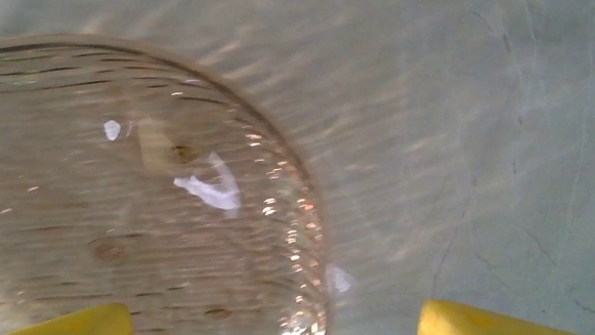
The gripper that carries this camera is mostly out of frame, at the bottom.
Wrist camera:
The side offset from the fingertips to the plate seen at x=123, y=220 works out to 2 inches left.
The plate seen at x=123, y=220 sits 5 inches from the camera.
